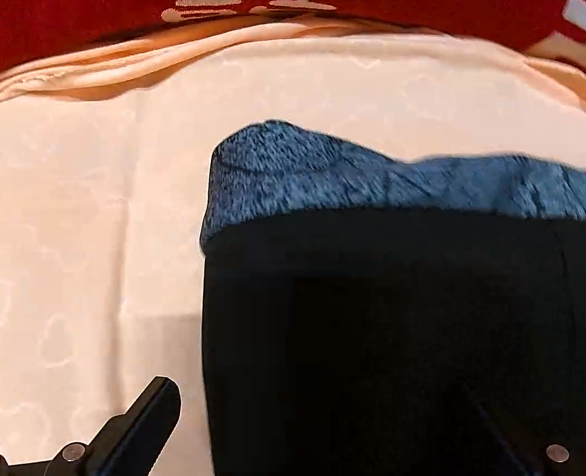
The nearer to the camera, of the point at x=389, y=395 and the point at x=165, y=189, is the point at x=389, y=395.
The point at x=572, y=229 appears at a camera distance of 12 cm.
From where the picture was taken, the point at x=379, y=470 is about 9 cm away.
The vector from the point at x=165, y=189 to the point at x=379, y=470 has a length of 20 cm.
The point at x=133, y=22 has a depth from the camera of 22 cm.
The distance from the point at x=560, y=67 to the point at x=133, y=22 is 43 cm.
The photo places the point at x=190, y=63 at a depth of 25 cm.
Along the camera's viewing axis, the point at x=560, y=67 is 26 cm out.
